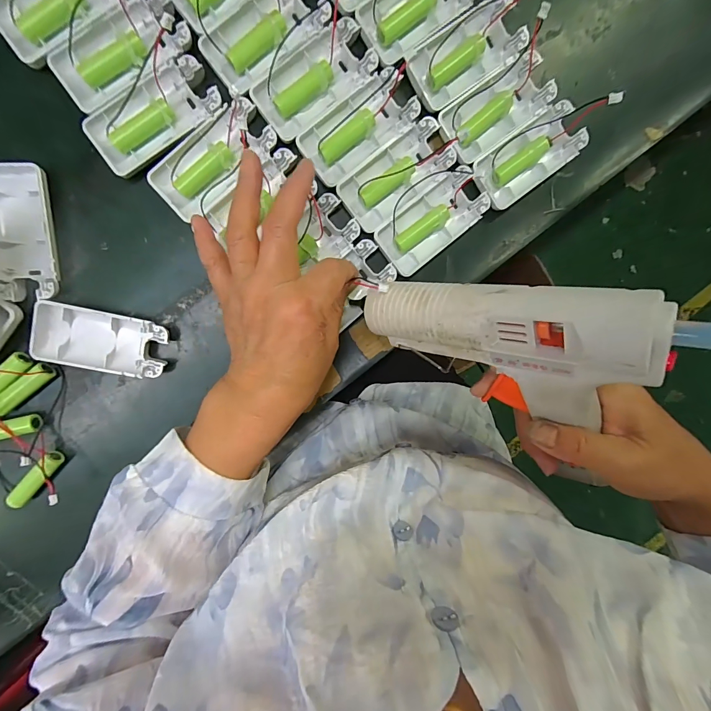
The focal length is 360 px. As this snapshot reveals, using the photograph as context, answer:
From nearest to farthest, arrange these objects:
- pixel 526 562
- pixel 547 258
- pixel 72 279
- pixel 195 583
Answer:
pixel 526 562 < pixel 195 583 < pixel 72 279 < pixel 547 258

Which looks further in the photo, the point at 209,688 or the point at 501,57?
the point at 501,57

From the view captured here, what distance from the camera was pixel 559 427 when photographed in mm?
230

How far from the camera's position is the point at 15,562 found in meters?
0.305

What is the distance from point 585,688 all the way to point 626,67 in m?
0.426

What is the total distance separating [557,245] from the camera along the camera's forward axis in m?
1.120

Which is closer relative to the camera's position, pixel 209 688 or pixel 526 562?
pixel 209 688

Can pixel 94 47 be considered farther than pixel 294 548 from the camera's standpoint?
Yes

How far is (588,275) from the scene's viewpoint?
1.100 metres

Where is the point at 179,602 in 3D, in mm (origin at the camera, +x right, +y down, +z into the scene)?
(-116, 163, 239)

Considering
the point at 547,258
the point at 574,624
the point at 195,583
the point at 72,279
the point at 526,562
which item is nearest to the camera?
the point at 574,624

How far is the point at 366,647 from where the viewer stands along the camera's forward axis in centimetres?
16.6

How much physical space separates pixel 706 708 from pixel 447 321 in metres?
0.208

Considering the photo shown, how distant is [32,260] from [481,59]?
384mm

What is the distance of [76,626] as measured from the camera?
229 mm

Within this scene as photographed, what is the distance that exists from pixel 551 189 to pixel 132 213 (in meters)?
0.344

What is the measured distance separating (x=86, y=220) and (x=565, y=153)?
1.267 feet

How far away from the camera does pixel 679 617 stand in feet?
0.602

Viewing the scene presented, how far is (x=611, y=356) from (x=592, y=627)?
0.421 feet

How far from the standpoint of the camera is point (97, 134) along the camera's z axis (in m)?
0.261

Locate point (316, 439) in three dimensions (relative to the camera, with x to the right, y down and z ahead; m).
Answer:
(-0.037, 0.079, 0.343)

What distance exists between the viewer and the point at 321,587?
0.194 m

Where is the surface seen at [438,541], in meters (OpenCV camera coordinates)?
(0.053, 0.120, 0.233)
